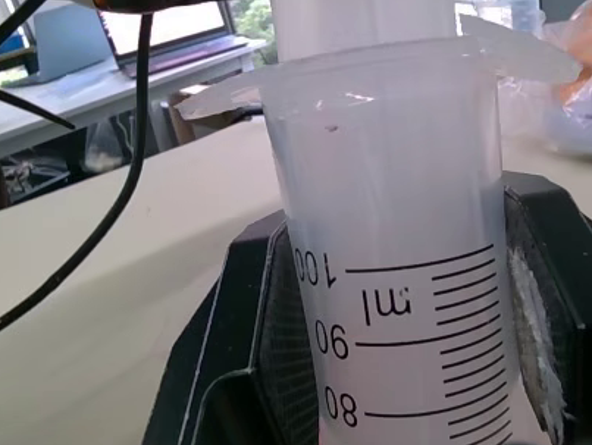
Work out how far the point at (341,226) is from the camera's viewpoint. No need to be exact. Roughly 3 in.
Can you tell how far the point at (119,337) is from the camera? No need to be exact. Roughly 11 in.
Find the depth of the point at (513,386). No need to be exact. Roughly 3 in.
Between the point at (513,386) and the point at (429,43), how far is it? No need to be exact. Roughly 2 in.
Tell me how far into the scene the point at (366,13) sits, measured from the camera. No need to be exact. Roughly 3 in.
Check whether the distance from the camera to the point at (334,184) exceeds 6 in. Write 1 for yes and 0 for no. 0
